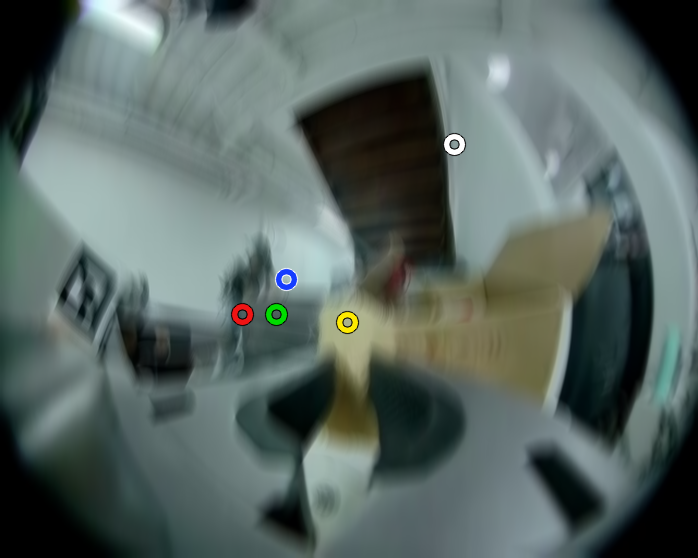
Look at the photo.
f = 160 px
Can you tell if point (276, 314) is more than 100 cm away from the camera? Nope.
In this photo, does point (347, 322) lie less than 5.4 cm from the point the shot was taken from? Nope.
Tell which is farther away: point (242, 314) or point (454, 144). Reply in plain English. It would be point (454, 144).
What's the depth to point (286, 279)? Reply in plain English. Looks like 280.8 cm.
